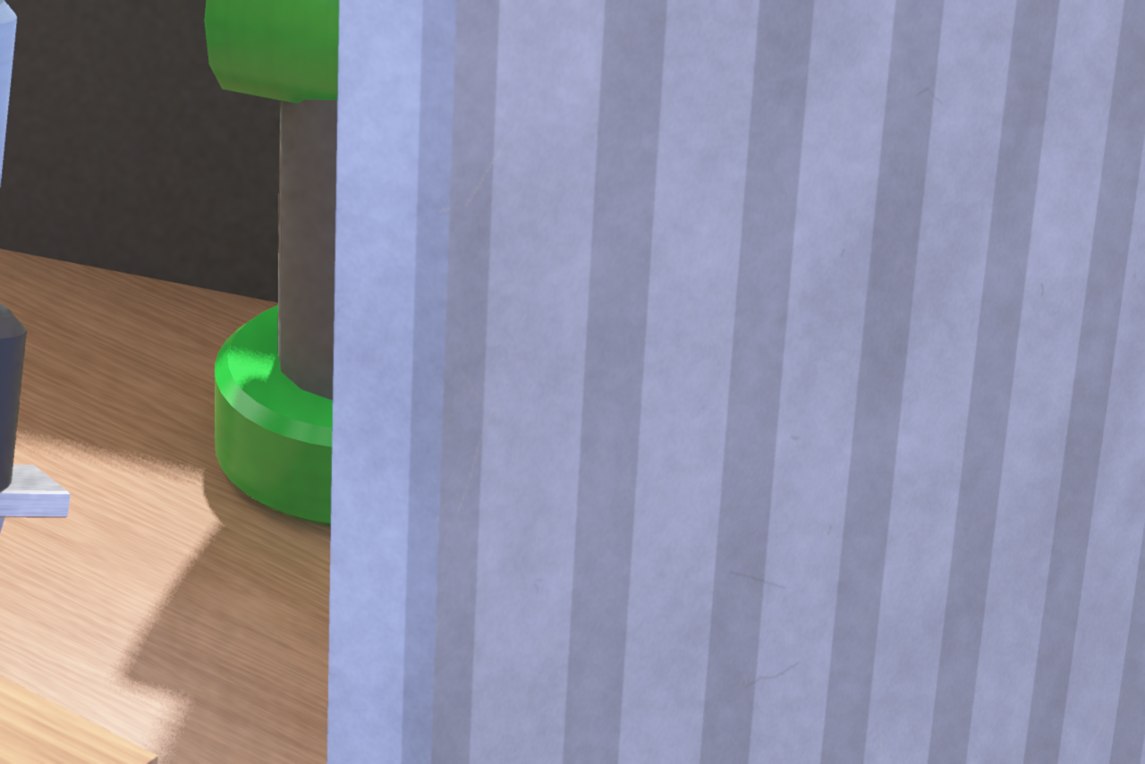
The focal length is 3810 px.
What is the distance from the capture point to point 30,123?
1.258 metres

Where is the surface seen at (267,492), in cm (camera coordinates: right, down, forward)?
(-9.2, 3.3, 114.7)

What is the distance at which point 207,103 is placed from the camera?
4.046 feet

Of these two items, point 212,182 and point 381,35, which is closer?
point 381,35

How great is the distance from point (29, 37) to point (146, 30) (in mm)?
42

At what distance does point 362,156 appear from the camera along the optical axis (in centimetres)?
53.0

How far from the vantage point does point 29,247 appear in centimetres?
128.2

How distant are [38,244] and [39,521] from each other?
6.42 inches

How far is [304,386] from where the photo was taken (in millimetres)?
1148

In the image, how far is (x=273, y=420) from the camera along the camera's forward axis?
113.7 centimetres

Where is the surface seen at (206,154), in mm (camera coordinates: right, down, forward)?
(-119, -74, 1243)

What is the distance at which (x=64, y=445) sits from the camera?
1182 mm

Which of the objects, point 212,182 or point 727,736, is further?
point 212,182

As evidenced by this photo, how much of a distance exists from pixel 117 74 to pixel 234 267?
75 mm

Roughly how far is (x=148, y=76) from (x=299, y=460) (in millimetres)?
167

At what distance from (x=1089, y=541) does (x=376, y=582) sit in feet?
0.776

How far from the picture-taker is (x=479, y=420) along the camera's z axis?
550 mm

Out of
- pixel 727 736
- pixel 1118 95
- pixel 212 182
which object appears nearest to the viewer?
pixel 727 736

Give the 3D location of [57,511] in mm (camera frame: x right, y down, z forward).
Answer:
(-111, 28, 822)

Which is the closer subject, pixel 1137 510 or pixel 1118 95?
pixel 1118 95

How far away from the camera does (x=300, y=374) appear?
3.763 feet

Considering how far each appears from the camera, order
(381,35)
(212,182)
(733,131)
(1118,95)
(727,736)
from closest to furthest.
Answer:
1. (381,35)
2. (733,131)
3. (727,736)
4. (1118,95)
5. (212,182)

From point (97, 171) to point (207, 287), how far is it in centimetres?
5.3
